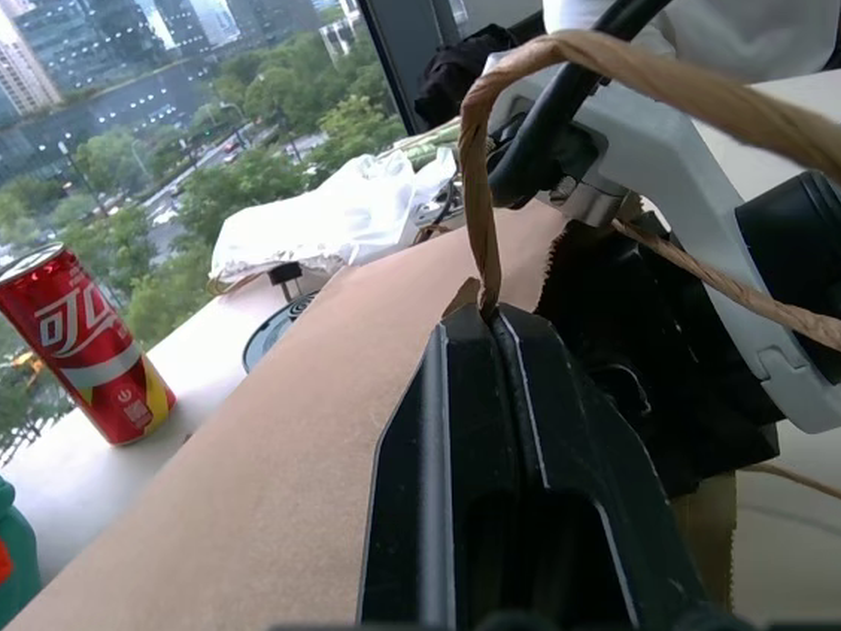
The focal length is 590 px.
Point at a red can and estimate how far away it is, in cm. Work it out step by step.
Position in the image: (43, 291)
Opposite edges: (18, 260), (157, 426)
Size in the image = sqrt((157 - 18)^2 + (426 - 260)^2) = 217 px
Real size: about 15.3 cm
Distance = focal length * real size / size in the image = 590 * 15.3 / 217 = 41.6 cm
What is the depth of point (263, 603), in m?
0.11
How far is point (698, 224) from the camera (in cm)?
12.2
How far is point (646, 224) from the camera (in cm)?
13.6
